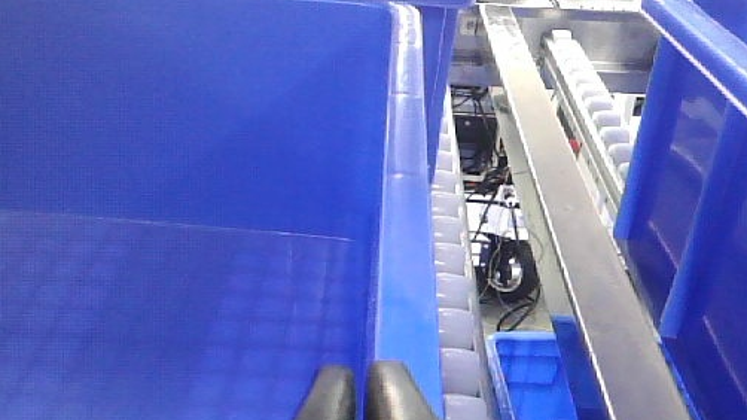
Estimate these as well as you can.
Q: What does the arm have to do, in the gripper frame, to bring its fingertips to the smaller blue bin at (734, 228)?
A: You'd move 0.177 m right, 0.055 m down and 0.218 m forward.
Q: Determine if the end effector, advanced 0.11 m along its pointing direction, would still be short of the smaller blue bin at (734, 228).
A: Yes
